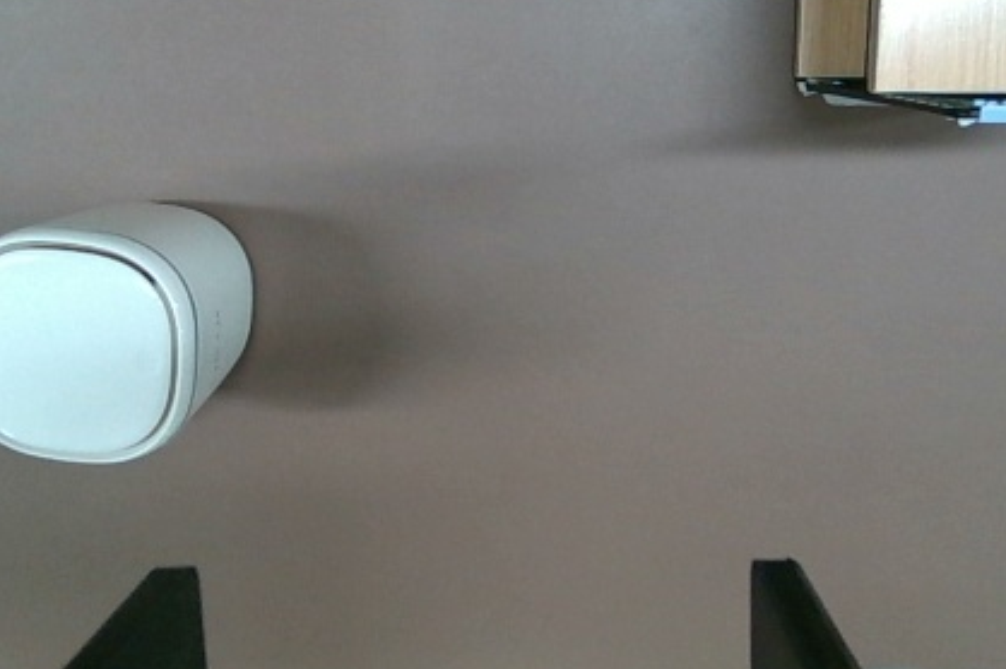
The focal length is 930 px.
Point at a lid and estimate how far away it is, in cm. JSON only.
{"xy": [66, 330], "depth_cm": 49.3}
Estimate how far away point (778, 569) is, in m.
0.137
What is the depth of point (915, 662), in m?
0.675
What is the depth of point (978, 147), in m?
0.601
